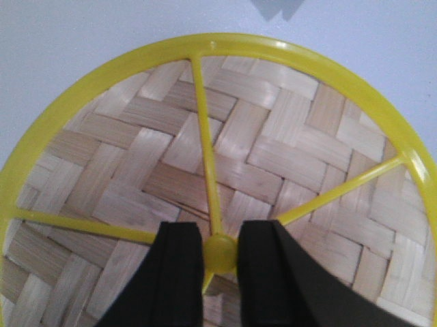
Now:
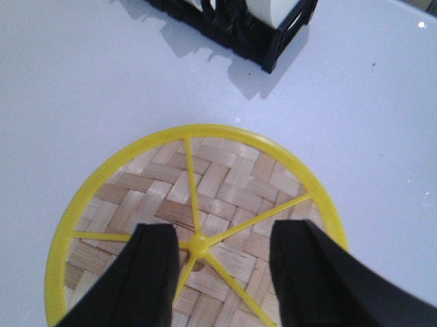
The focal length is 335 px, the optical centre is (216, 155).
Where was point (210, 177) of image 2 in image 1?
[237, 125]
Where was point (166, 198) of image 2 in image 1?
[163, 161]
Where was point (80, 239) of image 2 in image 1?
[24, 221]
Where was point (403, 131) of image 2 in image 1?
out of view
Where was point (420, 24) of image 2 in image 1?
out of view
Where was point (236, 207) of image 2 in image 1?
[282, 180]
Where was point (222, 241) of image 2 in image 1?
hidden
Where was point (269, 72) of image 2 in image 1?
out of view
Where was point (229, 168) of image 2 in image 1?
[268, 111]
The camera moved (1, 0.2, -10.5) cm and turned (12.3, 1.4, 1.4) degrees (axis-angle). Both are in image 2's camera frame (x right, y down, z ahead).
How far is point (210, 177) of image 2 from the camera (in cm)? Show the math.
Same point in image 1: (237, 125)
Lens distortion: small
Corrected for the turn = (237, 125) rotated by (-12.3, -1.4, -1.4) degrees = (229, 197)
Disparity in y = 197 - 177 = 20 px
Pixels from centre = 197 - 155 = 42 px
Depth = (focal length * move down - pixels from centre * move ahead) / disparity = (335 * 0.2 - 42 * (-10.5)) / 20 = (67 - (-441)) / 20 = 508 / 20 = 25.4 cm
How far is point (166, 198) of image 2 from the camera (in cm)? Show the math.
Same point in image 1: (163, 161)
Lens distortion: small
Corrected for the turn = (163, 161) rotated by (-12.3, -1.4, -1.4) degrees = (154, 236)
Disparity in y = 236 - 198 = 38 px
Pixels from centre = 236 - 155 = 81 px
Depth = (focal length * move down - pixels from centre * move ahead) / disparity = (335 * 0.2 - 81 * (-10.5)) / 38 = (67 - (-850.5)) / 38 = 917.5 / 38 = 24.1 cm
